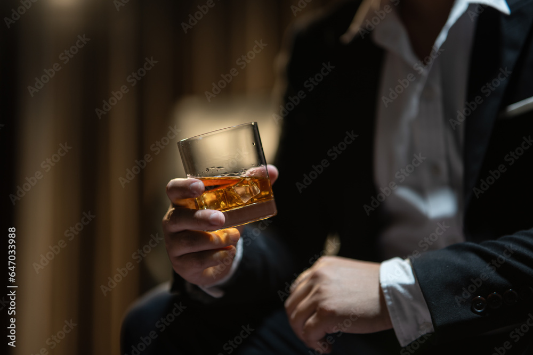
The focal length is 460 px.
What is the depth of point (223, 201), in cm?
46.2
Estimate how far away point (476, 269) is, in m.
0.456
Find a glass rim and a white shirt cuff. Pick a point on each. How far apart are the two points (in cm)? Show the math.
Glass rim: pixel (217, 131), depth ≈ 45.8 cm
White shirt cuff: pixel (405, 301), depth ≈ 46.6 cm
Difference in the image plane ≈ 25.5 cm
Depth difference = 46.6 - 45.8 = 0.8 cm
Total distance = √(difference in the image plane² + depth difference²) = √(25.5² + 0.8²) = 25.5 cm
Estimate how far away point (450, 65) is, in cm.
63.1
